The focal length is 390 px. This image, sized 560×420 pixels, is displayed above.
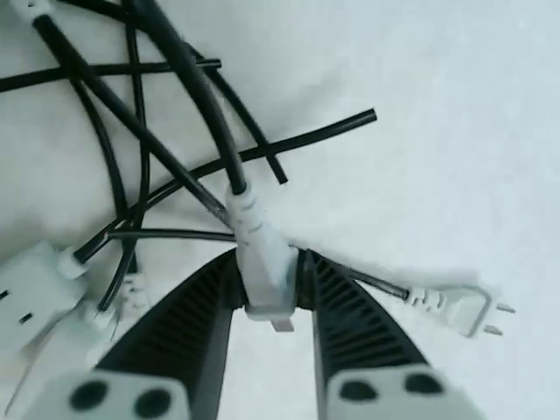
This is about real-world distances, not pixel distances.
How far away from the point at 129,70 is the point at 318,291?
0.102m

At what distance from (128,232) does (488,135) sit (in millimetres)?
152

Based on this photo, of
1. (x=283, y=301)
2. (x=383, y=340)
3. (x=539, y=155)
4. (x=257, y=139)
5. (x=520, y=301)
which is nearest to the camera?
(x=383, y=340)

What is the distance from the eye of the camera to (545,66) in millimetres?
162

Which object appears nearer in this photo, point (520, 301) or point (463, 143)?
point (463, 143)

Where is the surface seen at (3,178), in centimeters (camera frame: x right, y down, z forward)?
(-10.8, -1.2, 14.9)

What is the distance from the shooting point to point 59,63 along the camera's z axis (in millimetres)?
140

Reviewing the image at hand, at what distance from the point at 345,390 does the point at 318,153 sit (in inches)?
4.10

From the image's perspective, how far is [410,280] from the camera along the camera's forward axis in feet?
0.605

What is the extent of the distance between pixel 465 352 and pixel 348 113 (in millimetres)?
135

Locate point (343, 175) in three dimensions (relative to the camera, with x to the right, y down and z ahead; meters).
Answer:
(0.023, -0.015, 0.165)

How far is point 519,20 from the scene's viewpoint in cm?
15.6

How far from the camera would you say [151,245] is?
164 millimetres

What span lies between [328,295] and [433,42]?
0.110 metres

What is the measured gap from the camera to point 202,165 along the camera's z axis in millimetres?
156

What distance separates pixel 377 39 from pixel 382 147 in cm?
4.1

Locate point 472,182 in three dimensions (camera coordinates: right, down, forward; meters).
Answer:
(0.080, -0.012, 0.174)

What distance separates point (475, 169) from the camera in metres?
0.172

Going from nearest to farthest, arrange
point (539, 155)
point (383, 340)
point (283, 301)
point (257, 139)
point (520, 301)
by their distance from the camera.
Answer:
point (383, 340)
point (283, 301)
point (257, 139)
point (539, 155)
point (520, 301)

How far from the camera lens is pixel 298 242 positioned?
17.2 centimetres

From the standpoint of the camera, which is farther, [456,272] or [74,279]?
[456,272]

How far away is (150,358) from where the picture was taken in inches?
3.32

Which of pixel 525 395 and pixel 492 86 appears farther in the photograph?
pixel 525 395
